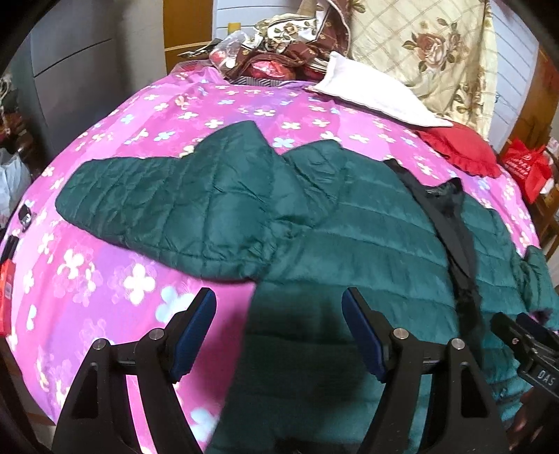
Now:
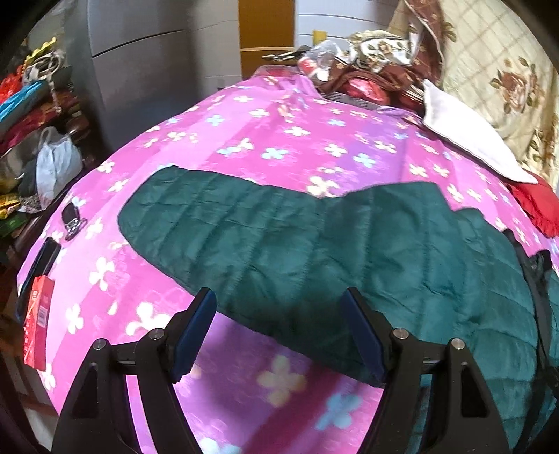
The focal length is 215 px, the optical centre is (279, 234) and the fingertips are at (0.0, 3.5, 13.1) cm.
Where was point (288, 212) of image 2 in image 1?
[153, 171]
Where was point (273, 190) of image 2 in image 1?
[149, 160]
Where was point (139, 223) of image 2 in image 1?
[67, 201]
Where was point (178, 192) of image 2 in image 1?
[90, 174]
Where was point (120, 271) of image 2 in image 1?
[57, 237]
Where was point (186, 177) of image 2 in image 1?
[97, 164]
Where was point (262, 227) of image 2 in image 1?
[134, 184]
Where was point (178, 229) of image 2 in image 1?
[87, 197]
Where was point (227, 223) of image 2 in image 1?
[116, 186]
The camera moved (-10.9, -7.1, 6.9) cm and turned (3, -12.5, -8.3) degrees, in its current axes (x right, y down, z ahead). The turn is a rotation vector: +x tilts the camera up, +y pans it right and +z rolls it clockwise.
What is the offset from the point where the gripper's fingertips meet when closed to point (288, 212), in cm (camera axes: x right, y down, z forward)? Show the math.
In image 1: (153, 171)
Lens distortion: too large to triangulate
Estimated depth: about 21.2 cm
Right of the camera = (x - centre x) * depth / focal length = (288 - 279) * 21.2 / 215 = 0.9 cm
Down from the camera = (y - centre y) * depth / focal length = (212 - 234) * 21.2 / 215 = -2.2 cm
From the fingertips = (right, down, depth) - fingertips = (0.9, -2.2, 21.2) - (0.0, 3.5, 13.1) = (0.9, -5.7, 8.1) cm
Is that point where the fingertips would close? no
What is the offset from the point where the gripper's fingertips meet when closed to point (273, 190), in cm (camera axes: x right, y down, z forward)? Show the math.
In image 1: (149, 160)
Lens distortion: too large to triangulate
Estimated depth: about 23.5 cm
Right of the camera = (x - centre x) * depth / focal length = (273 - 279) * 23.5 / 215 = -0.7 cm
Down from the camera = (y - centre y) * depth / focal length = (190 - 234) * 23.5 / 215 = -4.8 cm
From the fingertips = (right, down, depth) - fingertips = (-0.7, -4.8, 23.5) - (0.0, 3.5, 13.1) = (-0.7, -8.3, 10.4) cm
Is that point where the fingertips would close? no
